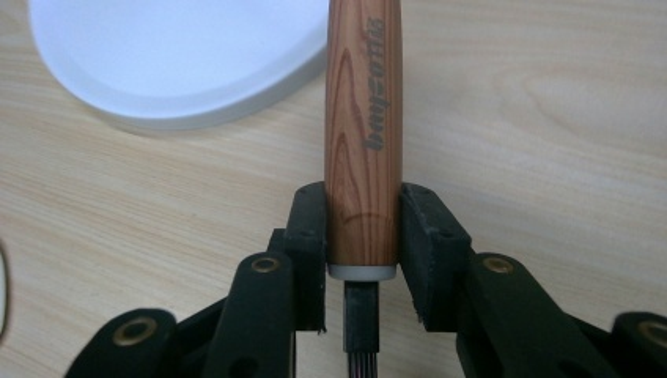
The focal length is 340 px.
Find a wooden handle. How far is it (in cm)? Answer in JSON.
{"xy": [364, 79], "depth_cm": 8.2}
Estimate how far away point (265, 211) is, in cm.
15.4
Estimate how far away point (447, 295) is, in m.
0.071
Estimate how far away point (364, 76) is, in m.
0.083
